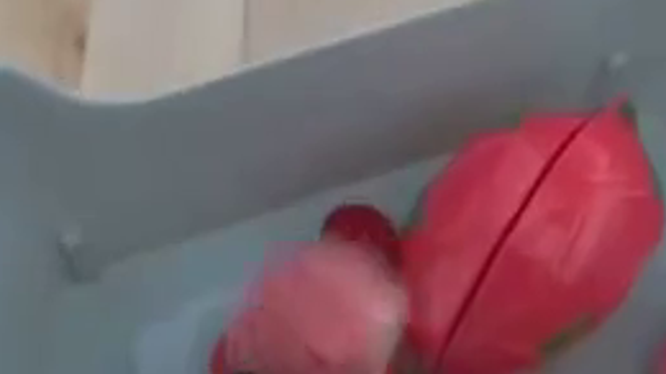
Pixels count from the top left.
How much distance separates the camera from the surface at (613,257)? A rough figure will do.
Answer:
Approx. 17 cm
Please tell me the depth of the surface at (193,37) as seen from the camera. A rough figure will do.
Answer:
Approx. 25 cm
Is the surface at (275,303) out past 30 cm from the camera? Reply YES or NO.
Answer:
NO
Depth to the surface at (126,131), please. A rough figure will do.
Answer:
Approx. 18 cm
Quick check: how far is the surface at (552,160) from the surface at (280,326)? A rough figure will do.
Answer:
Approx. 7 cm
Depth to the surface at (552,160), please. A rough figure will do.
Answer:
Approx. 18 cm
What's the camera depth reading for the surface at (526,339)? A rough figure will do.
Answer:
Approx. 17 cm
